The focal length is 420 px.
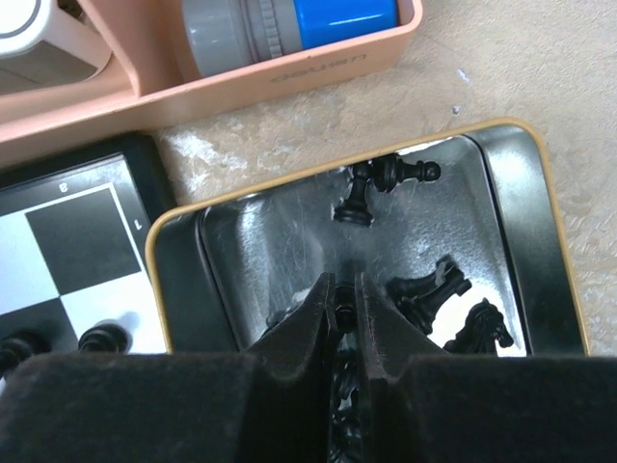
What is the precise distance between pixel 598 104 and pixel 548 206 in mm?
75

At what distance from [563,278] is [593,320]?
70 mm

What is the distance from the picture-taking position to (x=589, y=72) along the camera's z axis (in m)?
0.152

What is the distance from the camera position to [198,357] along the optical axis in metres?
0.035

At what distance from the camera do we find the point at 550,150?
0.513ft

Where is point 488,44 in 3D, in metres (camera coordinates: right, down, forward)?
(0.068, -0.071, 0.153)

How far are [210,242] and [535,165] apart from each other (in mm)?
118

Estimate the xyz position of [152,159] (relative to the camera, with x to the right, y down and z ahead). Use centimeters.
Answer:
(-5.5, -2.6, 15.7)

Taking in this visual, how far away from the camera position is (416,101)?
157 millimetres

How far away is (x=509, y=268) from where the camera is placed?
0.521ft

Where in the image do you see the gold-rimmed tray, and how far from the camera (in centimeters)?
(537, 240), 13.1 centimeters

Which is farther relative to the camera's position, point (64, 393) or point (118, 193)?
point (118, 193)

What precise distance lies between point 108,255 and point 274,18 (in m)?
0.098

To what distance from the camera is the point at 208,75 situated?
131 millimetres

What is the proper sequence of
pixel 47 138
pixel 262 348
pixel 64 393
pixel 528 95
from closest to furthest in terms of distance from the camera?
pixel 64 393 < pixel 262 348 < pixel 47 138 < pixel 528 95

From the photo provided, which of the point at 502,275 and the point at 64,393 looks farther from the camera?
the point at 502,275

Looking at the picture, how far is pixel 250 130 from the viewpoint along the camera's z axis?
0.163 meters

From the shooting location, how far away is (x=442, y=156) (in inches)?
6.13
